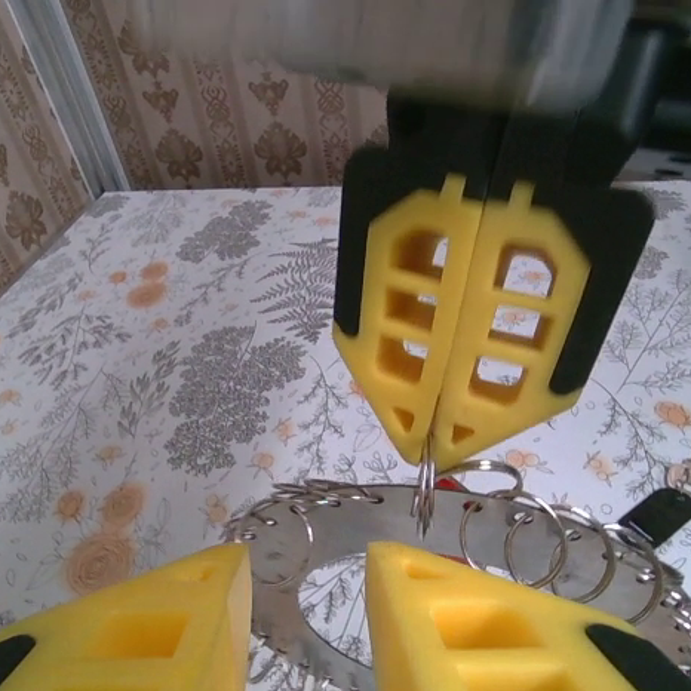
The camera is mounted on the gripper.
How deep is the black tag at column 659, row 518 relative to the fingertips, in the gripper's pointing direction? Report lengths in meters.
0.177 meters
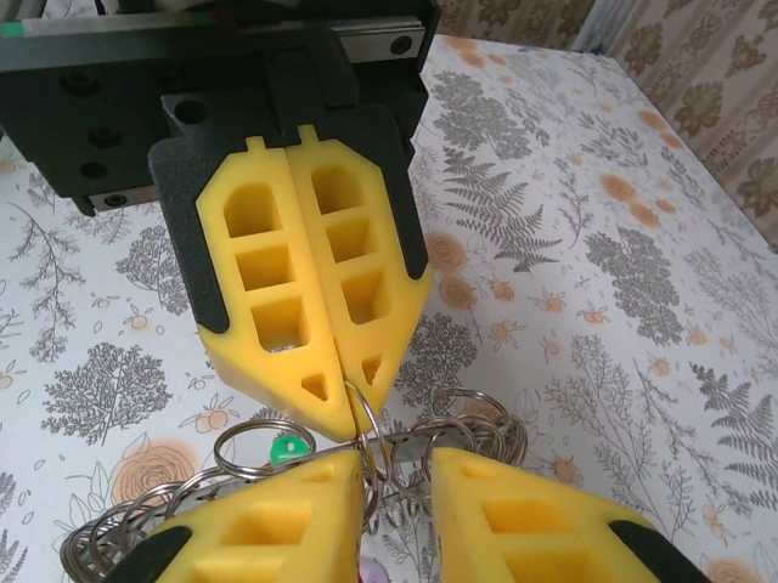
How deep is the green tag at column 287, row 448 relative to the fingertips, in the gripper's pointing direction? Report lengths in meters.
0.132 meters
